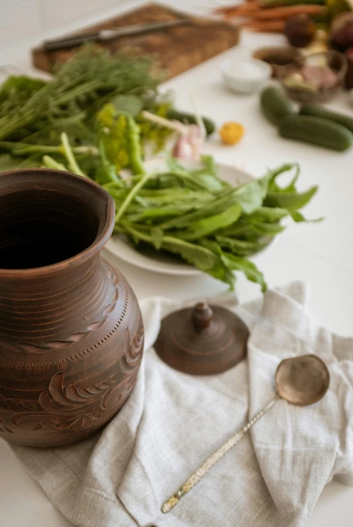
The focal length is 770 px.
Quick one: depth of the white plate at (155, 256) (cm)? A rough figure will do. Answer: Somewhere near 96 cm.
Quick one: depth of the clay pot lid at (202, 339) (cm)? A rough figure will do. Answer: Somewhere near 84 cm.
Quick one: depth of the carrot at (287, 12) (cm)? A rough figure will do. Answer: Somewhere near 166 cm.
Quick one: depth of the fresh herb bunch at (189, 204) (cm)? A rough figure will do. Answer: Somewhere near 92 cm.
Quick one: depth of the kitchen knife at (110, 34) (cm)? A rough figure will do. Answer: Somewhere near 147 cm.
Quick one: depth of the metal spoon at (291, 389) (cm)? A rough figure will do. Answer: Somewhere near 81 cm.
